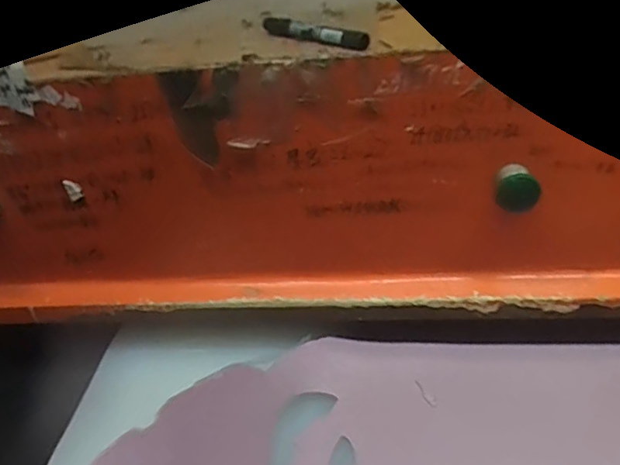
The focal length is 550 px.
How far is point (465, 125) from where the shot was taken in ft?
1.421

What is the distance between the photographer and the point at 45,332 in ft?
1.981

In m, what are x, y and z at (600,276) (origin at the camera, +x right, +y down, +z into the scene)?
(0.268, 0.040, 0.502)

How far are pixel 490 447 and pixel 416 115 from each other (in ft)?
0.922

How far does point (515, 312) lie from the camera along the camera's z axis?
1.715 ft

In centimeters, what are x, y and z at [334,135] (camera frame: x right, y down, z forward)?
(2.0, -7.9, 44.5)

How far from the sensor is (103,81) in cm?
41.5

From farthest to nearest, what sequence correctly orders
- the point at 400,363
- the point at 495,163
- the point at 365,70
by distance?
1. the point at 400,363
2. the point at 495,163
3. the point at 365,70

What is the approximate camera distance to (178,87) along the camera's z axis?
424 mm

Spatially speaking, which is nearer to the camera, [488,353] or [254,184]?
[254,184]

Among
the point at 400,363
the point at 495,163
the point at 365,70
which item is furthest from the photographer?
the point at 400,363

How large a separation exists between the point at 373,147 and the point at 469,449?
0.263m

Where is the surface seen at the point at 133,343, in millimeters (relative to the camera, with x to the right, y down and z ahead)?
(-192, 121, 593)

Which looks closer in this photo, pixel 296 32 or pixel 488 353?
pixel 296 32

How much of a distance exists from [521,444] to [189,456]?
0.269 meters

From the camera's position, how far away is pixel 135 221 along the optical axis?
51.7 cm

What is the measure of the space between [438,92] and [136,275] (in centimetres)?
37.6

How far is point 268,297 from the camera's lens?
0.534 m

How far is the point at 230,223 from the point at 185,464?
0.250 meters

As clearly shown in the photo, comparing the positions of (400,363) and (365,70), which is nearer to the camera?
(365,70)

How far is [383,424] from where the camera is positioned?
1.561ft

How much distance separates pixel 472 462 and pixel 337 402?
0.411 ft

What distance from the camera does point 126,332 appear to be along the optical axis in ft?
1.943
